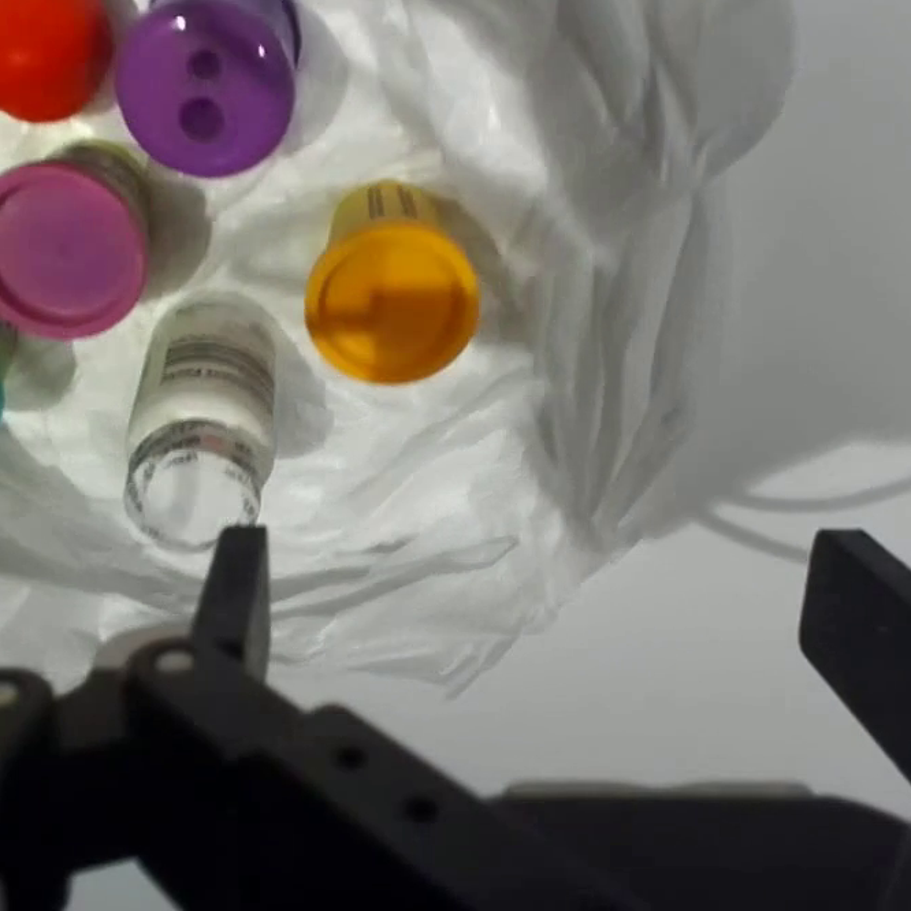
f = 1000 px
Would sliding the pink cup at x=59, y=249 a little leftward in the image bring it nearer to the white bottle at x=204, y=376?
no
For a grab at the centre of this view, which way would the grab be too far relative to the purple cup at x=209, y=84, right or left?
right
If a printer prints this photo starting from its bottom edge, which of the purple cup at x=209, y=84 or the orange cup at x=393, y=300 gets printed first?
the orange cup
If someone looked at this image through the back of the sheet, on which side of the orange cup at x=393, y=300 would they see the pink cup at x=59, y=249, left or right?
right
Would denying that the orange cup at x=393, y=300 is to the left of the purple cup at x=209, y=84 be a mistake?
no
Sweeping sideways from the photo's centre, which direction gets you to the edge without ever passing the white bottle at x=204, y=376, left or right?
right
